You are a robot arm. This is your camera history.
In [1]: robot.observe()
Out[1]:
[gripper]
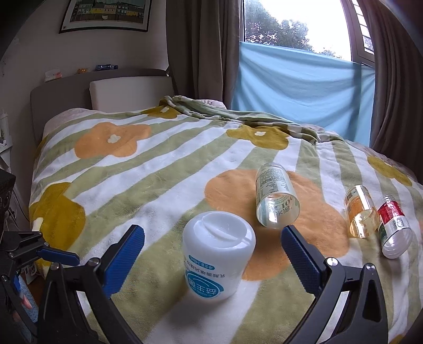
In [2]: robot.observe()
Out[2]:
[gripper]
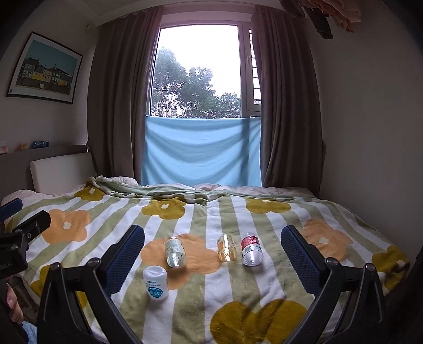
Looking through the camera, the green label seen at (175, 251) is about 44 cm away.
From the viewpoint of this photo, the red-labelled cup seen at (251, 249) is 44 cm away.
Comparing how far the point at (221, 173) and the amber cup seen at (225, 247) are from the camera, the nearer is the amber cup seen at (225, 247).
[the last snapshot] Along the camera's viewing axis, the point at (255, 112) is 135 cm out.
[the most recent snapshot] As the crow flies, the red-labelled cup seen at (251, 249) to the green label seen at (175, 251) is 23 cm.
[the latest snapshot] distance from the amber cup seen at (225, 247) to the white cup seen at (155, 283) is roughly 25 cm
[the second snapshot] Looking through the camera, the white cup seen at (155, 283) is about 30 cm away.
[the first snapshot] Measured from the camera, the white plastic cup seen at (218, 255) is 11 cm away.
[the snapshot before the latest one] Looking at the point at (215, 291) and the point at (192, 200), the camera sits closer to the point at (215, 291).
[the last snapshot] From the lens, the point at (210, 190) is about 114 cm away.
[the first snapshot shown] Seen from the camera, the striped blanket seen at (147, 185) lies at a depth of 30 cm.
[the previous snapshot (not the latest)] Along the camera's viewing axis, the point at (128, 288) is 13 cm out.
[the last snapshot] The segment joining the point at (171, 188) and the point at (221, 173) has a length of 56 cm.
